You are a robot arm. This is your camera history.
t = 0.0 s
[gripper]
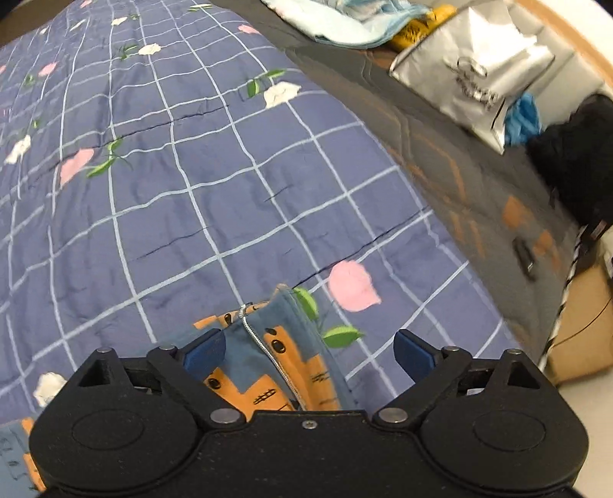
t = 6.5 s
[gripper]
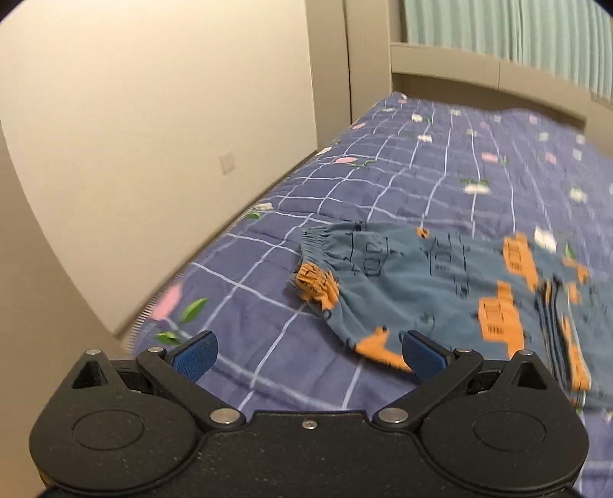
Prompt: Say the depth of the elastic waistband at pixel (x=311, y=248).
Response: approximately 312 mm

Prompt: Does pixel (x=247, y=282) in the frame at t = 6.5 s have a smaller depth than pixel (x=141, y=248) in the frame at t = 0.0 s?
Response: no

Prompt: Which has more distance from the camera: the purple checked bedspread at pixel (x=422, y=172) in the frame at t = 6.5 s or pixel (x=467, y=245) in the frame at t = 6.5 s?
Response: the purple checked bedspread at pixel (x=422, y=172) in the frame at t = 6.5 s

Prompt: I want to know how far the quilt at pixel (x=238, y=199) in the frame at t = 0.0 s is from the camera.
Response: approximately 243 mm

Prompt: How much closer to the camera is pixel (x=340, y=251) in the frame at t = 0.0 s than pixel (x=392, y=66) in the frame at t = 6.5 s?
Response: 1263 mm

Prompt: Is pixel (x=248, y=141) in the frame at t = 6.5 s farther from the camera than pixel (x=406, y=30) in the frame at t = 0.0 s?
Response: yes

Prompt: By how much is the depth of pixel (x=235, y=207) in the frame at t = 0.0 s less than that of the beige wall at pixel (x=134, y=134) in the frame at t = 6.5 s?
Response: 607 mm

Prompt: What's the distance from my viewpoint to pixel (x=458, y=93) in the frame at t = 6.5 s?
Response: approximately 1533 mm

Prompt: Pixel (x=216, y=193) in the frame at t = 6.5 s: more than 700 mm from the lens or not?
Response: yes

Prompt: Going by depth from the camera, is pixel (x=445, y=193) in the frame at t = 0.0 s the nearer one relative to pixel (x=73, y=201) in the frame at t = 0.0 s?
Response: no

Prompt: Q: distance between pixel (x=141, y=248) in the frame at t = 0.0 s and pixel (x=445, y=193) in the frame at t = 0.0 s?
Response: approximately 416 mm

